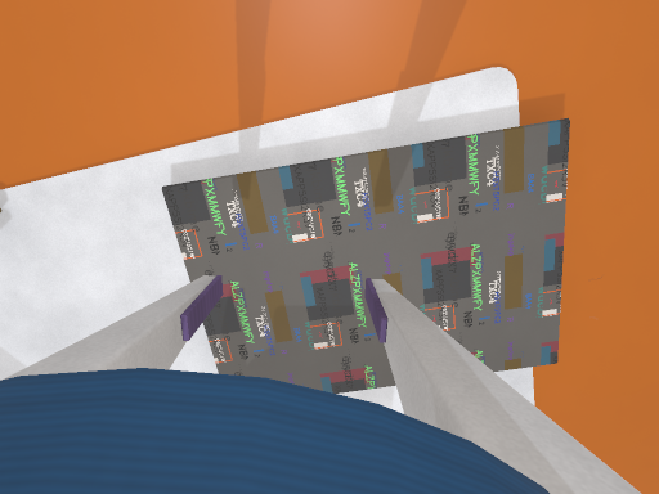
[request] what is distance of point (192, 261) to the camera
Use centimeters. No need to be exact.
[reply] 16
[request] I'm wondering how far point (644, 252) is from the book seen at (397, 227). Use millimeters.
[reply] 150
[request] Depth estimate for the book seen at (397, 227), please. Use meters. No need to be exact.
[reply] 0.16
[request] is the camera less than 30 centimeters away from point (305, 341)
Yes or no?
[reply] Yes.
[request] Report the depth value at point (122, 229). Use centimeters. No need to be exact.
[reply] 17
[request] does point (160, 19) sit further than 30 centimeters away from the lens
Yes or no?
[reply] No.
